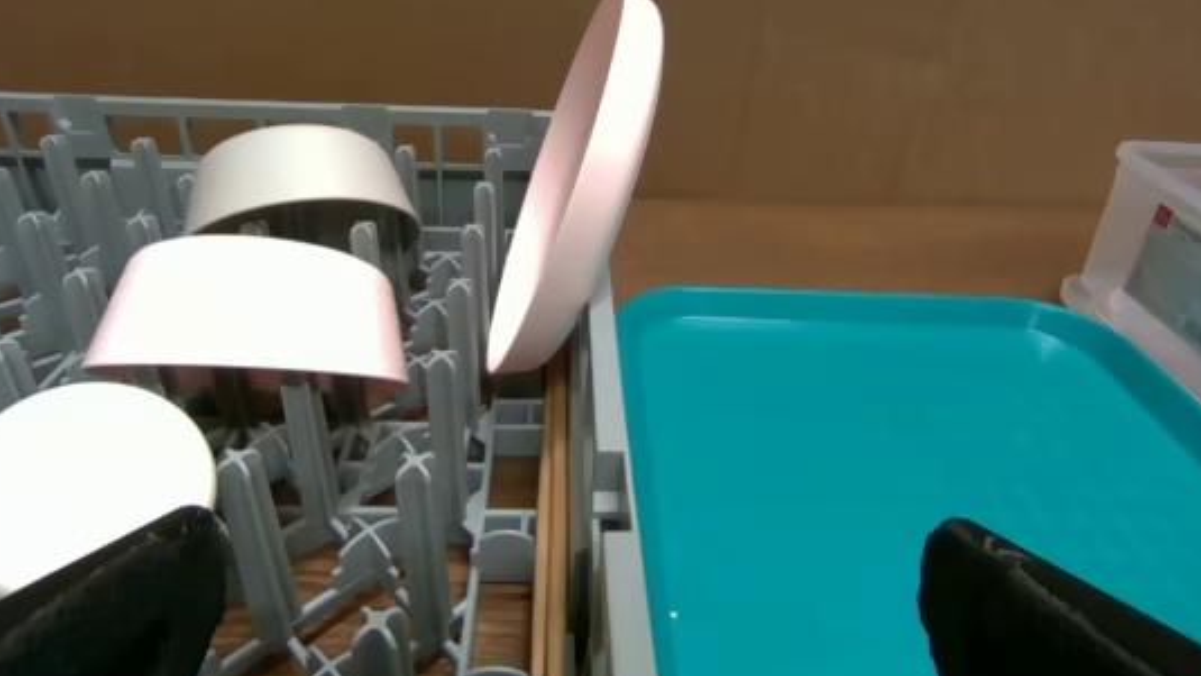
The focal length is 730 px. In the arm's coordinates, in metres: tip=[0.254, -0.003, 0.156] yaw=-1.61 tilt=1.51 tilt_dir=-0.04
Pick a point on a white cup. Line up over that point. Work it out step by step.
White cup: at (88, 459)
Going straight down, the gripper lands: below the picture
Offset right in the picture ~ -0.118 m
Offset up in the picture ~ 0.067 m
Picture right, in the arm's axes = (cos(yaw), sin(yaw)) = (cos(-1.61), sin(-1.61)) = (-0.039, -0.999)
Picture up, in the arm's axes = (-sin(yaw), cos(yaw)) = (0.999, -0.039)
Move = offset right * picture right + offset up * picture up = -0.118 * (-0.039, -0.999) + 0.067 * (0.999, -0.039) = (0.072, 0.115) m
Target = tip + move = (0.254, -0.003) + (0.072, 0.115) = (0.326, 0.112) m
Length of the move = sqrt(0.072**2 + 0.115**2) = 0.136 m
Lined up before moving (within 0.02 m)? 0.136 >= 0.02, so no
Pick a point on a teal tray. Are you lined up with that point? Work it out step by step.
Teal tray: at (851, 418)
Going straight down, the gripper lands: below the picture
Offset right in the picture ~ 0.150 m
Offset up in the picture ~ 0.227 m
Picture right, in the arm's axes = (cos(yaw), sin(yaw)) = (cos(-1.61), sin(-1.61)) = (-0.039, -0.999)
Picture up, in the arm's axes = (-sin(yaw), cos(yaw)) = (0.999, -0.039)
Move = offset right * picture right + offset up * picture up = 0.150 * (-0.039, -0.999) + 0.227 * (0.999, -0.039) = (0.221, -0.159) m
Target = tip + move = (0.254, -0.003) + (0.221, -0.159) = (0.475, -0.162) m
Length of the move = sqrt(0.221**2 + (-0.159)**2) = 0.272 m
Lined up (within 0.02 m)? 0.272 >= 0.02, so no
